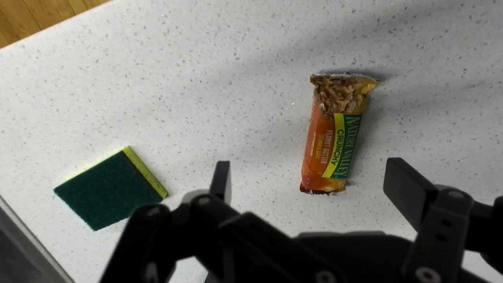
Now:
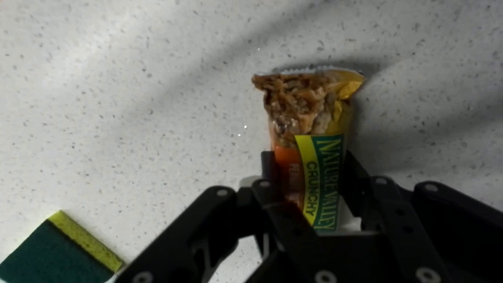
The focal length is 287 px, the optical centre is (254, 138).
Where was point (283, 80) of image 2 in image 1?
[330, 79]
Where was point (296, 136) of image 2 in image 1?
[334, 113]
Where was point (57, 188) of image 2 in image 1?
[133, 128]
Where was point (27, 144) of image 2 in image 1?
[121, 91]
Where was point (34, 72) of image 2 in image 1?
[150, 40]
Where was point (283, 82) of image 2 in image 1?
[329, 80]
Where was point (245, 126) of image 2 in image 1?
[293, 103]
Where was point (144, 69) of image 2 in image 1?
[235, 53]
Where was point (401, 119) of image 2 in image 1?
[390, 114]
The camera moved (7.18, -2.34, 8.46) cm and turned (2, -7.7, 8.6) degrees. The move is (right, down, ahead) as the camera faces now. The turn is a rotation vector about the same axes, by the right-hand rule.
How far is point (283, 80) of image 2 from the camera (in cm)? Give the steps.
Match in image 1: (330, 79)
Lens distortion: small
Corrected for the turn = (330, 79) rotated by (-2, 7.7, -8.6) degrees = (363, 73)
Disparity in x = 363 - 283 = 80 px
Pixels from centre = 363 - 254 = 109 px
Depth = (focal length × move right - pixels from centre × move ahead) / disparity = (287 × 7.18 - 109 × 8.46) / 80 = (2060.66 - 922.14) / 80 = 1138.52 / 80 = 14.2 cm
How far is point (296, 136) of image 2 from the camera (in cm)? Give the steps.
Match in image 1: (334, 113)
Lens distortion: small
Corrected for the turn = (334, 113) rotated by (-2, 7.7, -8.6) degrees = (373, 107)
Disparity in x = 373 - 296 = 77 px
Pixels from centre = 373 - 254 = 119 px
Depth = (focal length × move right - pixels from centre × move ahead) / disparity = (287 × 7.18 - 119 × 8.46) / 77 = (2060.66 - 1006.74) / 77 = 1053.92 / 77 = 13.7 cm
